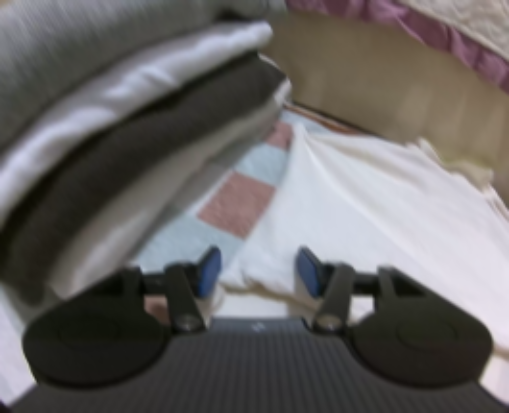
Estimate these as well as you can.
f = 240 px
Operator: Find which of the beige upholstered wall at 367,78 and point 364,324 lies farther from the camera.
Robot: beige upholstered wall at 367,78
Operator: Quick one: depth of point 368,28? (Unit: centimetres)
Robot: 22.6
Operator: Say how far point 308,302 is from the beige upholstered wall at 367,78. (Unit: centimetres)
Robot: 31.4
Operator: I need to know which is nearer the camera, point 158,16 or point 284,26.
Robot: point 158,16
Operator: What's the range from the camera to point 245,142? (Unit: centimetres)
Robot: 25.8
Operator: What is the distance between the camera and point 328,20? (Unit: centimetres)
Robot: 24.5
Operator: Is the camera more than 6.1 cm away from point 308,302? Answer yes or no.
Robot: yes
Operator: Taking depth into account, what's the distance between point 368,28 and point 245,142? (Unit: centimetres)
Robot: 23.1
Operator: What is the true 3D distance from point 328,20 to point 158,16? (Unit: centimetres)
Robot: 25.4
